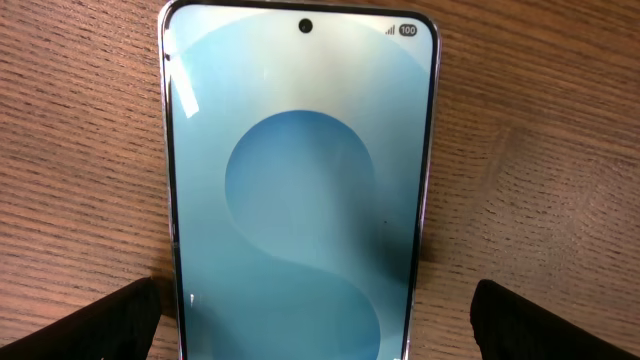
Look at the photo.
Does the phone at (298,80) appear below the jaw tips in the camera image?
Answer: No.
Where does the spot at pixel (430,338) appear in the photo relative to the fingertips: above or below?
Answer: In the photo, the spot at pixel (430,338) is below the fingertips.
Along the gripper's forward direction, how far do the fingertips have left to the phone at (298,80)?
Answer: It's 18 millimeters.
